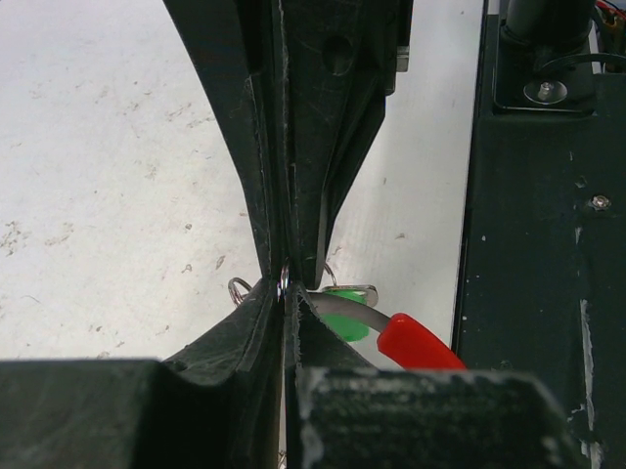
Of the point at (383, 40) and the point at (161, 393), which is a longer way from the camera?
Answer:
the point at (383, 40)
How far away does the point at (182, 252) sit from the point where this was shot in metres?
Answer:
0.304 metres
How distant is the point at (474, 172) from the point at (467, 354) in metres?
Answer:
0.134 metres
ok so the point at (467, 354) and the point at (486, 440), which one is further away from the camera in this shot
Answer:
the point at (467, 354)
